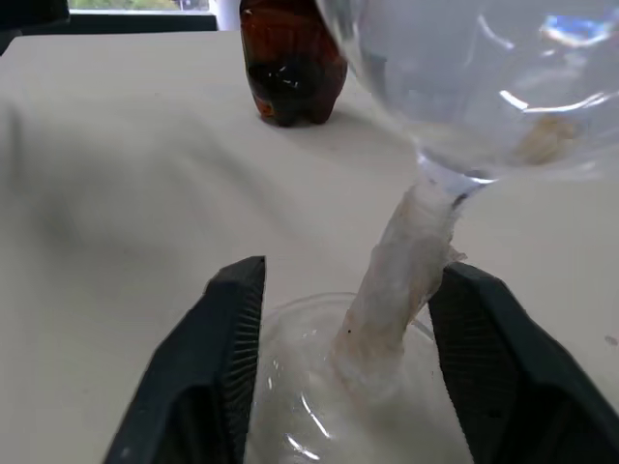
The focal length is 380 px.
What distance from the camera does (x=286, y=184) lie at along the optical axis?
220 mm

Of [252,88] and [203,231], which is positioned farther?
[252,88]

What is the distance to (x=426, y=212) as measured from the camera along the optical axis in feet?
0.26

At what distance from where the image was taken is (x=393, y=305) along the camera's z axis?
9.0 cm

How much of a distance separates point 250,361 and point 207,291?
0.02m

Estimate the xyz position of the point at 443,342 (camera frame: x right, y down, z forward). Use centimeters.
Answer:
(3.1, 2.4, 8.5)

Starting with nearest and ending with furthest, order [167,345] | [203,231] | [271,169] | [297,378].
[167,345]
[297,378]
[203,231]
[271,169]

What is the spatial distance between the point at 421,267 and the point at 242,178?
0.514 feet

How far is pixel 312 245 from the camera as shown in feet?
0.57

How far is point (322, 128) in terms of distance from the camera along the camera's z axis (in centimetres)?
29.1

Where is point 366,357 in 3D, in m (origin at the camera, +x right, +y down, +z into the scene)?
(0.018, 0.036, 0.112)

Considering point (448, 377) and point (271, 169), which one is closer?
point (448, 377)

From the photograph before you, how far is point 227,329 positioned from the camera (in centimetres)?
6.6

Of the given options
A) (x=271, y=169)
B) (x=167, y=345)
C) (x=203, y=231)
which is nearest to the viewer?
(x=167, y=345)

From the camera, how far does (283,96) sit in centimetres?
25.9

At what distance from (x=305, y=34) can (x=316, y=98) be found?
0.139ft

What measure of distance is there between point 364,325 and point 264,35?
0.21 m

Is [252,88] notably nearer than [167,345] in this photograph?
No

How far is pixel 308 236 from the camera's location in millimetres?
180

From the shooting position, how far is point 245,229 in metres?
0.18

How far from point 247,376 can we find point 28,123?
0.29 m

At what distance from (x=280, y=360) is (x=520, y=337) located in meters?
0.08

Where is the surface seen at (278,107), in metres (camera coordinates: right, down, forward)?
(-0.019, -0.089, 0.266)
